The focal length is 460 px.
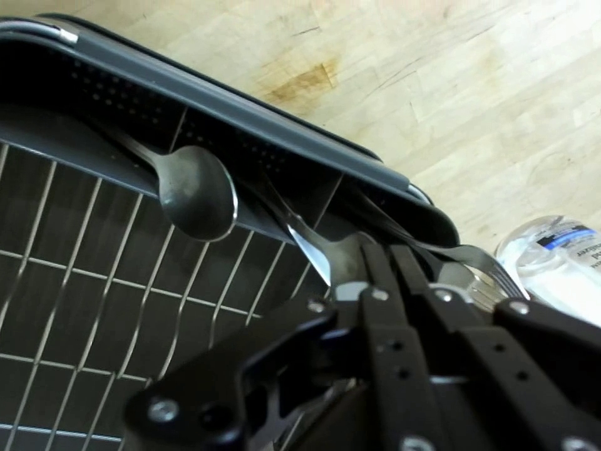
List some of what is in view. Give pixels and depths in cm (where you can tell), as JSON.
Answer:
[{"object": "metal utensil", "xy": [345, 257]}, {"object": "spoon", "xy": [198, 194], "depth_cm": 21.6}, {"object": "fork", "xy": [480, 260], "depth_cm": 27.9}]

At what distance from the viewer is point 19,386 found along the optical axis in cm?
38.2

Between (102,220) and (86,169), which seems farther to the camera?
(102,220)

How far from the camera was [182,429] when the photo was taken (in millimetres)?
82

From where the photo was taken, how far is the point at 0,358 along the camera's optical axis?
0.368 metres

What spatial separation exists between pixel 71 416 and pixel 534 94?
52.7 centimetres

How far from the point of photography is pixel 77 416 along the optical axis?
408 mm

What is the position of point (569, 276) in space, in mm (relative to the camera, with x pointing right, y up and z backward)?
(289, -55, -495)

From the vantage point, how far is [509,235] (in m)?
0.514

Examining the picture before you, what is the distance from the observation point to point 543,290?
495 mm

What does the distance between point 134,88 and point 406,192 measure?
19.6cm

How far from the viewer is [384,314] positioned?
11.7 cm

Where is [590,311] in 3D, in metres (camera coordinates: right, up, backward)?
(0.278, -0.083, -0.443)

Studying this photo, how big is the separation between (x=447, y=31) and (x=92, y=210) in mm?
331

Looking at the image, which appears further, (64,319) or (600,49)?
(600,49)

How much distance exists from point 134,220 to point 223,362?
0.922 feet

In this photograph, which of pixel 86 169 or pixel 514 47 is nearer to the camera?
pixel 86 169

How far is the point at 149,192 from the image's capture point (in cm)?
23.8
